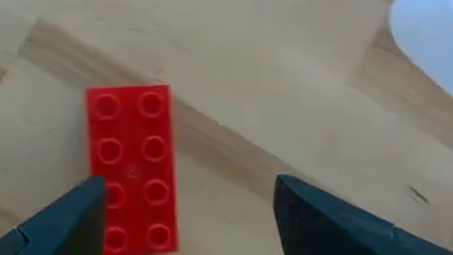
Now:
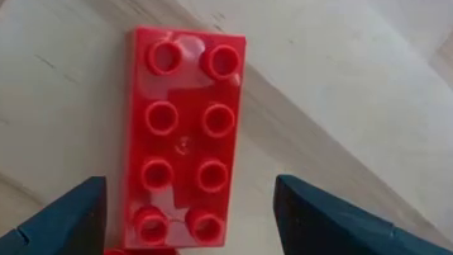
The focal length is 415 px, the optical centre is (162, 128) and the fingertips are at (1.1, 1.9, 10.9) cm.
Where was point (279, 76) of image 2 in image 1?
[215, 111]
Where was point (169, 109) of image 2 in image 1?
[115, 144]
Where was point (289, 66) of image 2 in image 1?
[222, 102]
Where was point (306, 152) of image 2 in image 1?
[251, 169]
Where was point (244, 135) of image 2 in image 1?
[188, 159]
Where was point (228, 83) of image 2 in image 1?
[158, 119]
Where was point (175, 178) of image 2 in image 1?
[127, 196]
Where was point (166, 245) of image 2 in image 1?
[126, 251]
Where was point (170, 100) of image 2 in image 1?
[114, 137]
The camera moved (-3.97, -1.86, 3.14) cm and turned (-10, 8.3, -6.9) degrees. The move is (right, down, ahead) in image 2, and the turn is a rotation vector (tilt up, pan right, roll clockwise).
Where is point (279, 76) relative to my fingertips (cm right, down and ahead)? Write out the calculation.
Same point in image 1: (215, 111)
Lens distortion: small
With the camera's turn undone = (215, 111) rotated by (10, -8.3, 6.9) degrees = (161, 41)
Disparity in x = 161 - 279 = -118 px
Pixels from centre = 161 - 162 = -1 px
Depth = (focal length · move right - pixels from centre · move ahead) / disparity = (415 · (-3.97) - (-1) · 3.14) / (-118) = (-1647.55 - (-3.14)) / (-118) = -1644.41 / (-118) = 13.9 cm
Right of the camera = (x - centre x) · depth / focal length = (279 - 162) · 13.9 / 415 = 3.9 cm
Down from the camera = (y - centre y) · depth / focal length = (76 - 128) · 13.9 / 415 = -1.7 cm
Offset = (right, down, depth) - fingertips = (3.9, -1.7, 13.9) - (1.1, 1.9, 10.9) = (2.8, -3.6, 3.0) cm
If I closed now, would that point be between the fingertips? no
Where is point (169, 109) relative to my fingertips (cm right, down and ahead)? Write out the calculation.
Same point in image 1: (115, 144)
Lens distortion: small
With the camera's turn undone = (115, 144) rotated by (10, -8.3, 6.9) degrees = (55, 61)
Disparity in x = 55 - 169 = -114 px
Pixels from centre = 55 - 162 = -107 px
Depth = (focal length · move right - pixels from centre · move ahead) / disparity = (415 · (-3.97) - (-107) · 3.14) / (-114) = (-1647.55 - (-335.98)) / (-114) = -1311.57 / (-114) = 11.5 cm
Right of the camera = (x - centre x) · depth / focal length = (169 - 162) · 11.5 / 415 = 0.2 cm
Down from the camera = (y - centre y) · depth / focal length = (109 - 128) · 11.5 / 415 = -0.5 cm
Offset = (right, down, depth) - fingertips = (0.2, -0.5, 11.5) - (1.1, 1.9, 10.9) = (-0.9, -2.4, 0.6) cm
If I closed now, would that point be between the fingertips? no
